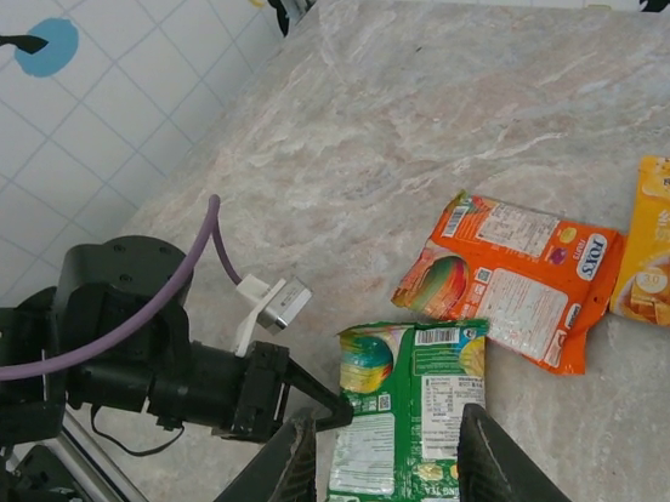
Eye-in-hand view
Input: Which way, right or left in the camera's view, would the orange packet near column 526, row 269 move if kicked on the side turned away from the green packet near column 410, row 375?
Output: left
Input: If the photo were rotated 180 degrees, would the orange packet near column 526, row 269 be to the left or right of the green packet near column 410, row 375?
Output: left
